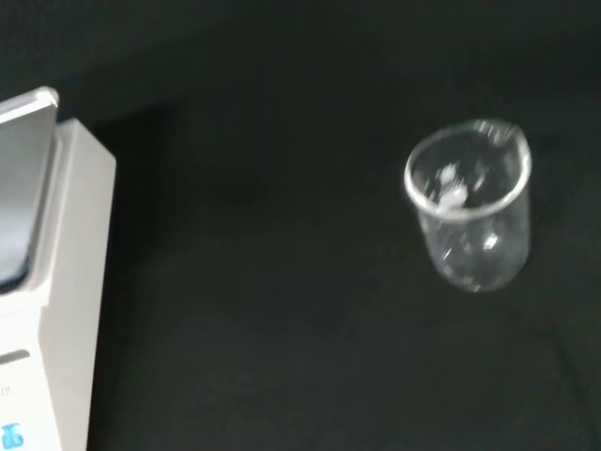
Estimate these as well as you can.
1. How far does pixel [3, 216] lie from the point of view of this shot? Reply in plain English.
From where the picture was taken, pixel [3, 216] is about 35.0 centimetres away.
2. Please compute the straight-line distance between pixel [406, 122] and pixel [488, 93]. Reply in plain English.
The distance of pixel [406, 122] from pixel [488, 93] is about 5.5 centimetres.
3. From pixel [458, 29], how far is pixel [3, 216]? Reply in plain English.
The direct distance between pixel [458, 29] and pixel [3, 216] works out to 32.8 centimetres.
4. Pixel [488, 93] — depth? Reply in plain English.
The photo places pixel [488, 93] at a depth of 37.2 centimetres.
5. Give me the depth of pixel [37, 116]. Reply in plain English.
In camera coordinates, pixel [37, 116] has a depth of 39.6 centimetres.
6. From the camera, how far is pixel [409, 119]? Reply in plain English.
Pixel [409, 119] appears at a camera distance of 38.1 centimetres.
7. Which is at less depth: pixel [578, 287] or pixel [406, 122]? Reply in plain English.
Of pixel [578, 287] and pixel [406, 122], the one in front from the camera's view is pixel [578, 287].
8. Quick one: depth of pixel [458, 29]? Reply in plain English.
Looking through the camera, pixel [458, 29] is about 41.3 centimetres away.
